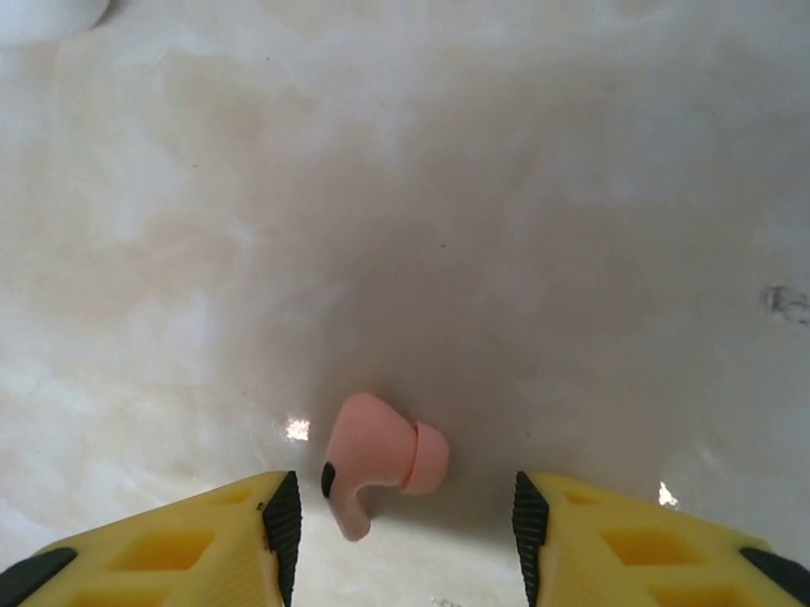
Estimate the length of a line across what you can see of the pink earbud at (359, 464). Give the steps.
True size ≈ 2.3 cm
Opposite edges: (323, 488), (424, 423)
Size in the image = sqrt((424 - 323)^2 + (488 - 423)^2) = 120 px
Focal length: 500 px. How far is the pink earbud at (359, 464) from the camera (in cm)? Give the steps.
Distance = focal length * true size / size in the image = 500 * 2.3 / 120 = 9.6 cm
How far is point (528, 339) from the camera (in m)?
0.089
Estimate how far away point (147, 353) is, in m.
0.109
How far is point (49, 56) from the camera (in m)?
0.100
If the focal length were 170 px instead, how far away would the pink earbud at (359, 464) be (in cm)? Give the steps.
Distance = focal length * true size / size in the image = 170 * 2.3 / 120 = 3.3 cm
